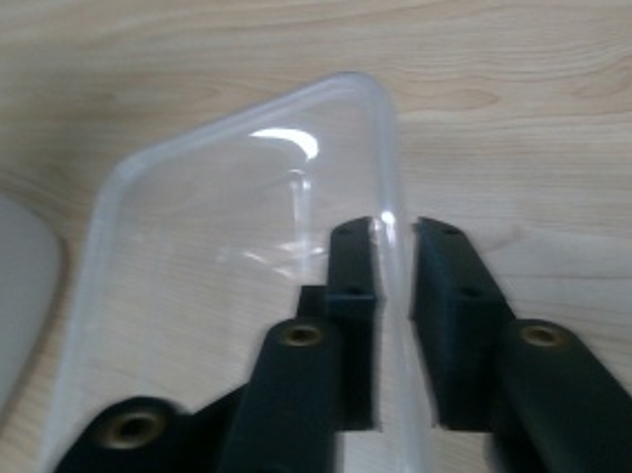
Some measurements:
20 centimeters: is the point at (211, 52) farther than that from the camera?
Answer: yes
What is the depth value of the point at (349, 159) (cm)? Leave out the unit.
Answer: 22.0
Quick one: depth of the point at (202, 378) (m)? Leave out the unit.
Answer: 0.211
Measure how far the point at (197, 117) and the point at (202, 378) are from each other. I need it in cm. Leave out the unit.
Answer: 15.3
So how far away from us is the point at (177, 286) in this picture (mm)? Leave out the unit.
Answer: 239
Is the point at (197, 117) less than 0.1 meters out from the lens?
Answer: no
